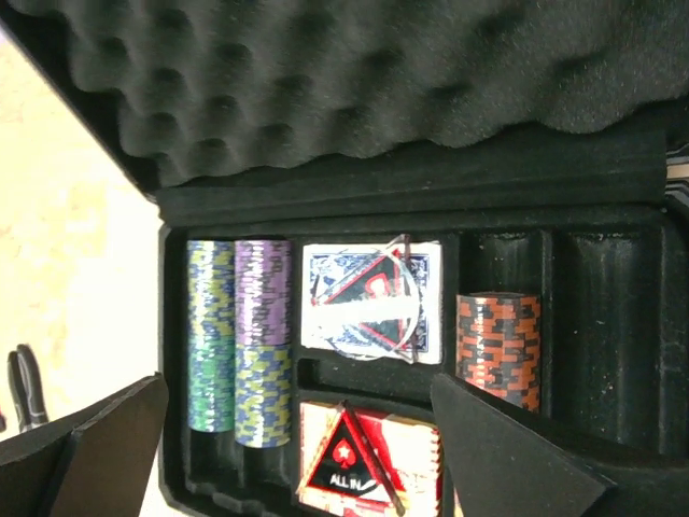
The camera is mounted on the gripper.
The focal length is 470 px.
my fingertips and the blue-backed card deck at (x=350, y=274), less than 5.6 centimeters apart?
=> No.
